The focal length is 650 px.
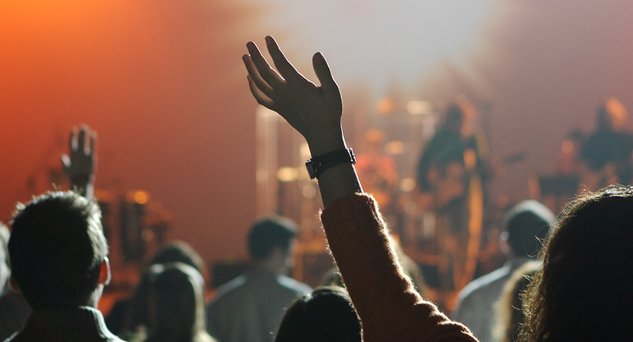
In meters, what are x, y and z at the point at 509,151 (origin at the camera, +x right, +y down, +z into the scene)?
(3.20, -0.32, 10.80)

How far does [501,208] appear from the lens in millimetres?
8878

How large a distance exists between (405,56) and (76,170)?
9.19 meters

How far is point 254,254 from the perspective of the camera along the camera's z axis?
382cm

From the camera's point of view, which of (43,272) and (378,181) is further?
(378,181)

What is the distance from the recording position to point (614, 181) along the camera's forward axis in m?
7.77

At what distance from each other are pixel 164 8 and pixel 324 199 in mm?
9382

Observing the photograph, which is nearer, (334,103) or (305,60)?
(334,103)

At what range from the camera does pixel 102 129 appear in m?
9.78

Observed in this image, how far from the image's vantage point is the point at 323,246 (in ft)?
26.7

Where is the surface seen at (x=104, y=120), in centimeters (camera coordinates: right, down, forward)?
(-318, -76, 977)

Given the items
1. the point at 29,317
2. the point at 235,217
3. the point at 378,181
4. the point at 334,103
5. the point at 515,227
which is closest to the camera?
the point at 334,103

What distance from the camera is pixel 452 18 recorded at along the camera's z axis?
10671 millimetres

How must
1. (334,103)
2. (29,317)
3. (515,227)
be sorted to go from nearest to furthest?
(334,103) → (29,317) → (515,227)

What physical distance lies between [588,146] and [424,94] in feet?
11.4

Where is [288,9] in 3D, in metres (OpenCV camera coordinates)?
(-0.45, -2.54, 10.24)

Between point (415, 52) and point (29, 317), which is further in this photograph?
point (415, 52)

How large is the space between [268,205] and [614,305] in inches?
374

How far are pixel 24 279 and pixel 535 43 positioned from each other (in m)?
10.6

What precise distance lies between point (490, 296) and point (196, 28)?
311 inches

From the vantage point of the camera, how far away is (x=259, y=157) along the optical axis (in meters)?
10.4

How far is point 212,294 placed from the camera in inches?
345

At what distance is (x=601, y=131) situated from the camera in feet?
26.3
